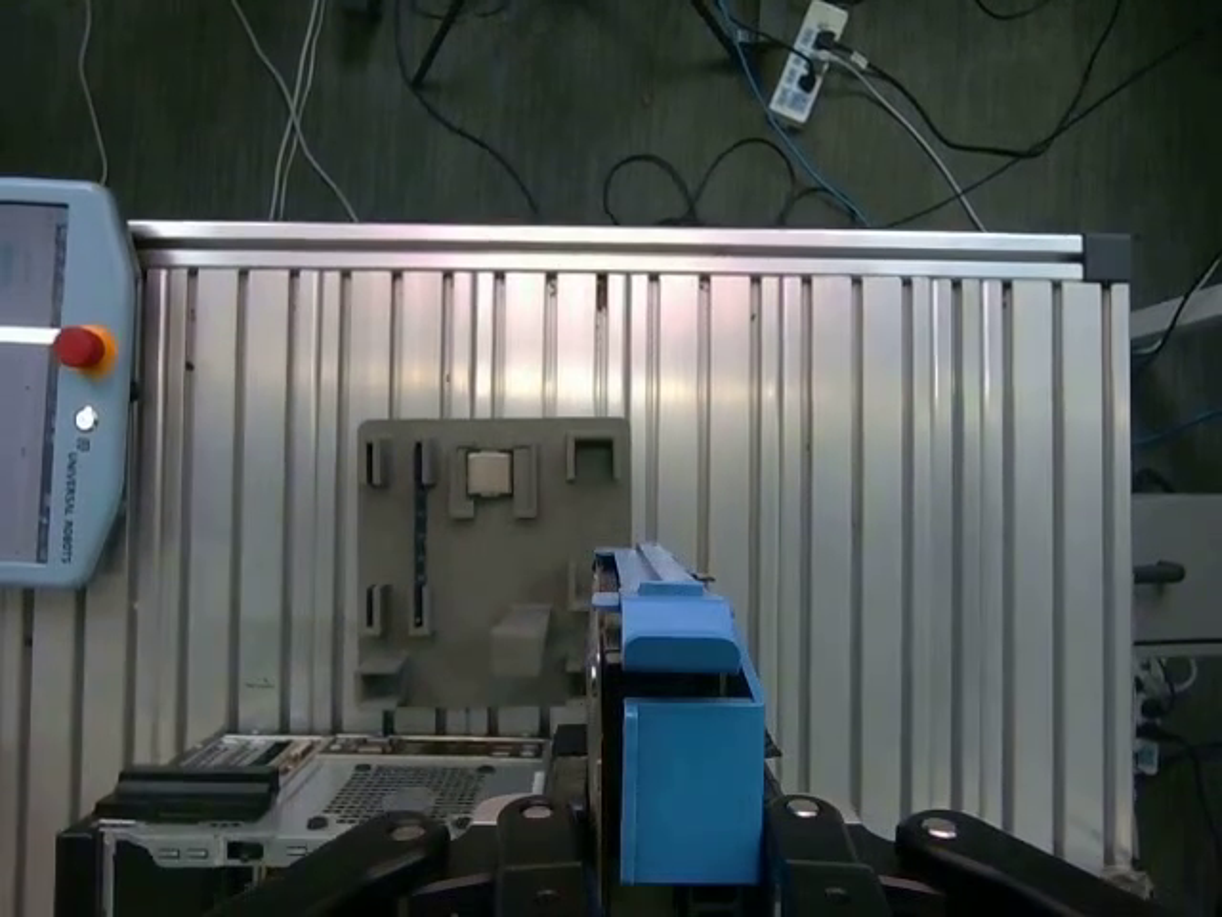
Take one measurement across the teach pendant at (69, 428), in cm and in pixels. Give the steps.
Real size ≈ 29.6 cm
Endpoints: (69, 180), (69, 587)
Size in the image = 587 - 180 = 407 px
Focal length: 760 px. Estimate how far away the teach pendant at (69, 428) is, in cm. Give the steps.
Distance = focal length × real size / size in the image = 760 × 29.6 / 407 = 55.3 cm
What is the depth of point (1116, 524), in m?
0.589
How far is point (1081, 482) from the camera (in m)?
0.589
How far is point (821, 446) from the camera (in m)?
0.588
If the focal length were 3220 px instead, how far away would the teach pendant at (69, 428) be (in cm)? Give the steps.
Distance = focal length × real size / size in the image = 3220 × 29.6 / 407 = 234.2 cm
